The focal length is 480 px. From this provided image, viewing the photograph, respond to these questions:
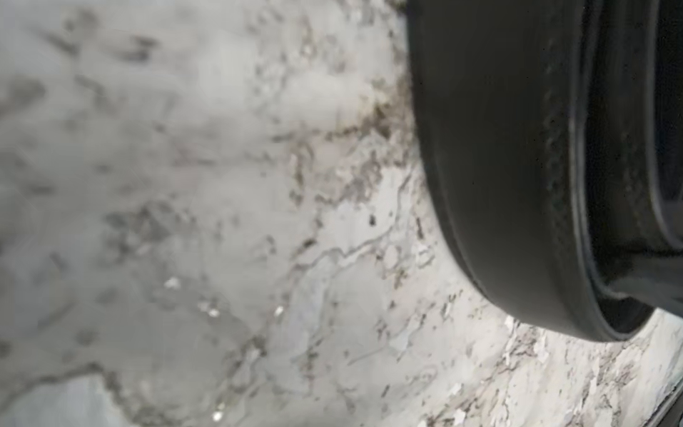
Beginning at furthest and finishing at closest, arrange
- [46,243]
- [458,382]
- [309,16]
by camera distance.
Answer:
1. [458,382]
2. [309,16]
3. [46,243]

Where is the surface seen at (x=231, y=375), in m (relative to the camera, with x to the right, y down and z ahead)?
(-0.017, 0.025, 0.082)

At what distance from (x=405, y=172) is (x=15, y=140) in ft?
0.20

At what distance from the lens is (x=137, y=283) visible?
0.238 feet

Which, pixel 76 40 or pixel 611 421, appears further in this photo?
pixel 611 421

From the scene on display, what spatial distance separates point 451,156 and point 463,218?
0.01 metres

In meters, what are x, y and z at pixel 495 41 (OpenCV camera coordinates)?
(0.028, -0.028, 0.086)

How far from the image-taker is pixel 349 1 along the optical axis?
3.59 inches

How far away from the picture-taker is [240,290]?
0.270 ft

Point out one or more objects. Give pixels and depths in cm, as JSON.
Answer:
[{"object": "coil", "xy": [490, 127], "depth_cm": 9.0}]

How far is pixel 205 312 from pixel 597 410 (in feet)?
0.74

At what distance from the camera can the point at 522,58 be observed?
0.08 metres

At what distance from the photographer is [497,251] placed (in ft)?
0.33

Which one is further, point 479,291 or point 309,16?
point 479,291

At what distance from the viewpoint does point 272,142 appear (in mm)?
84

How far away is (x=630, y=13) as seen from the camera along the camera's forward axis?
3.37 inches

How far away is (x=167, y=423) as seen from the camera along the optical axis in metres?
0.08

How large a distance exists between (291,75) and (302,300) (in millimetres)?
35
